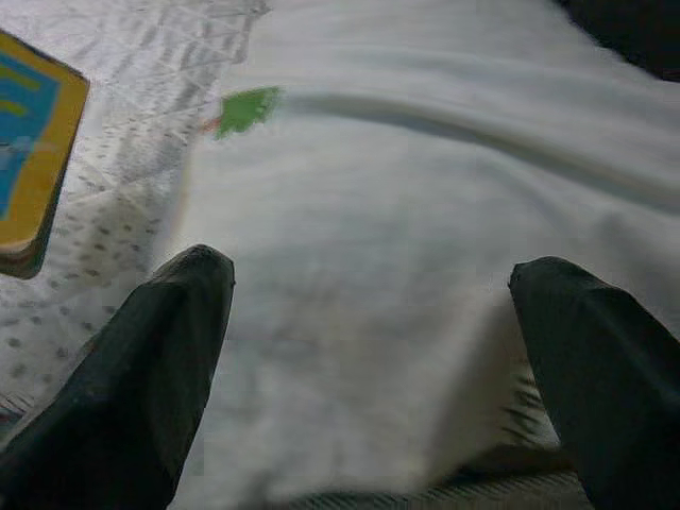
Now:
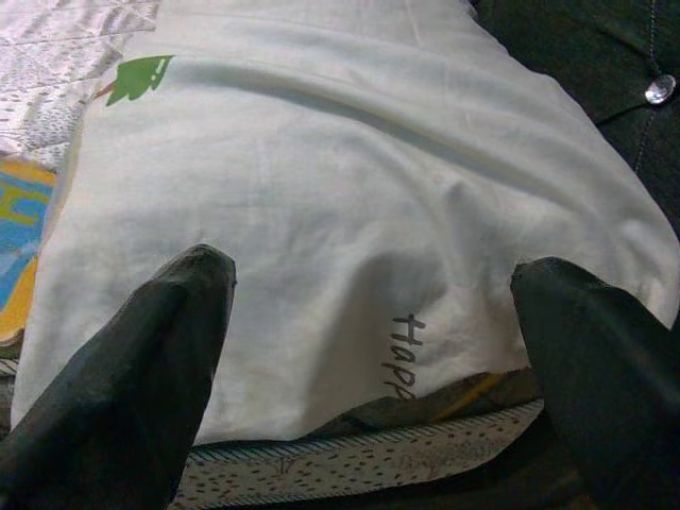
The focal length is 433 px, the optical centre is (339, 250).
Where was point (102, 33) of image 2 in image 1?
[181, 68]
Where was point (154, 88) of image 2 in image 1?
[263, 121]
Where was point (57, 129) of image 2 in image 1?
[147, 162]
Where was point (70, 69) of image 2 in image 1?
[155, 104]
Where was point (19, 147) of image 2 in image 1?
[115, 181]
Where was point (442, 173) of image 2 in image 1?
[589, 202]
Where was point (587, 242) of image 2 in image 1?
out of view
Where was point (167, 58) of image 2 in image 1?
[273, 90]
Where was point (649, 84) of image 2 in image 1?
out of view
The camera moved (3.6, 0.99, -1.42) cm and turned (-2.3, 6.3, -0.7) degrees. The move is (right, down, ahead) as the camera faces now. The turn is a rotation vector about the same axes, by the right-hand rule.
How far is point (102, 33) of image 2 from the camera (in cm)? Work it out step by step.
In image 1: (181, 68)
Lens distortion: small
Corrected for the turn = (181, 68) rotated by (2.3, -6.3, 0.7) degrees = (124, 35)
Disparity in x = 124 - 102 = 22 px
Pixels from centre = 124 - 339 = -215 px
Depth = (focal length * move right - pixels from centre * move ahead) / disparity = (433 * 3.6 - (-215) * (-1.42)) / 22 = (1558.8 - 305.3) / 22 = 1253.5 / 22 = 57.0 cm
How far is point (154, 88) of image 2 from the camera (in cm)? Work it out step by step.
In image 1: (263, 121)
Lens distortion: small
Corrected for the turn = (263, 121) rotated by (2.3, -6.3, 0.7) degrees = (213, 97)
Disparity in x = 213 - 154 = 59 px
Pixels from centre = 213 - 339 = -126 px
Depth = (focal length * move right - pixels from centre * move ahead) / disparity = (433 * 3.6 - (-126) * (-1.42)) / 59 = (1558.8 - 178.92) / 59 = 1379.88 / 59 = 23.4 cm
